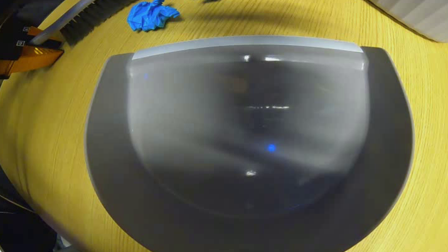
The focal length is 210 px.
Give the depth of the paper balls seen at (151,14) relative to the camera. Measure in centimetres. about 14.5 centimetres
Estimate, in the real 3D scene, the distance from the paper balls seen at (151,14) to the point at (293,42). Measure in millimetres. about 124 millimetres
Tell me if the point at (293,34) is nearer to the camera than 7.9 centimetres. no
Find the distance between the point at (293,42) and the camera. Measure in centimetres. about 12.8 centimetres
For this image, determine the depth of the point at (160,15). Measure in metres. about 0.145 metres
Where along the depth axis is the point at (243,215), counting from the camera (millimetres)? about 126 millimetres
